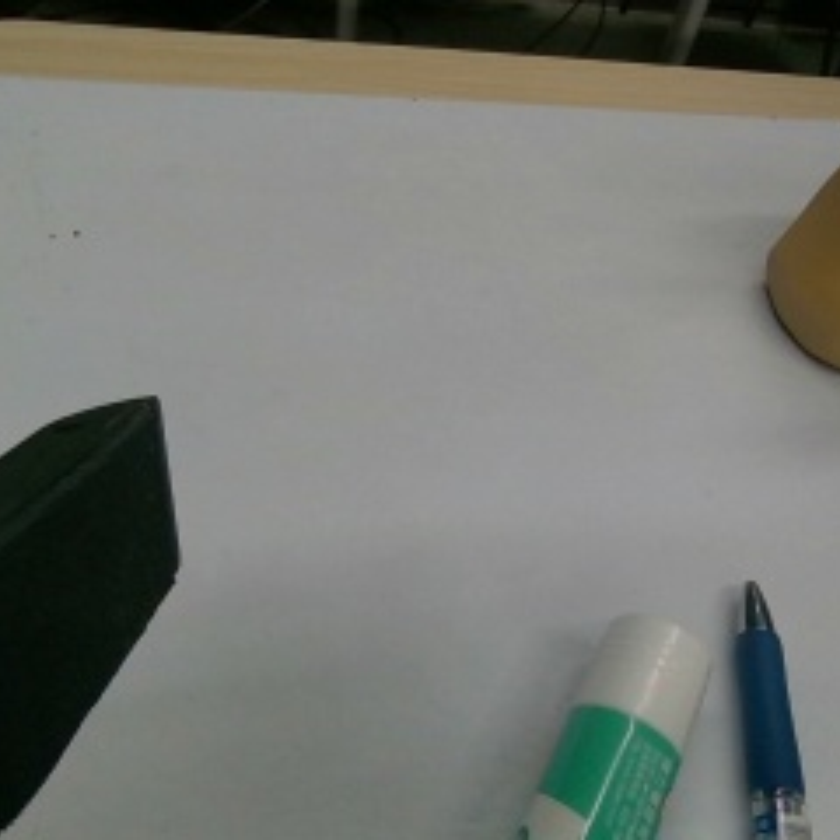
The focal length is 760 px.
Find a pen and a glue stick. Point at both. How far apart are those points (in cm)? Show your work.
Pen: pixel (775, 764), depth ≈ 17.3 cm
Glue stick: pixel (635, 708), depth ≈ 16.0 cm
Difference in the image plane ≈ 3.9 cm
Depth difference = 17.3 - 16.0 = 1.3 cm
Total distance = √(difference in the image plane² + depth difference²) = √(3.9² + 1.3²) = 4.1 cm
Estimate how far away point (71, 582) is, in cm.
6.9
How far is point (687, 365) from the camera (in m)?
0.268
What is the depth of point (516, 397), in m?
0.243
